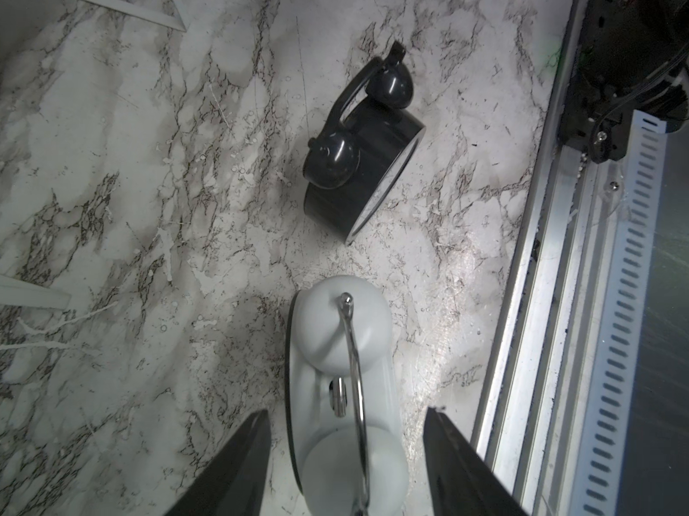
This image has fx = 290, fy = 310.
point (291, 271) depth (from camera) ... 26.1 cm
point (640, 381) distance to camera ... 27.0 cm
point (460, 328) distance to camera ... 26.6 cm
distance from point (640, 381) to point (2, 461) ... 53.9 cm
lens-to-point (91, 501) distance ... 21.2 cm
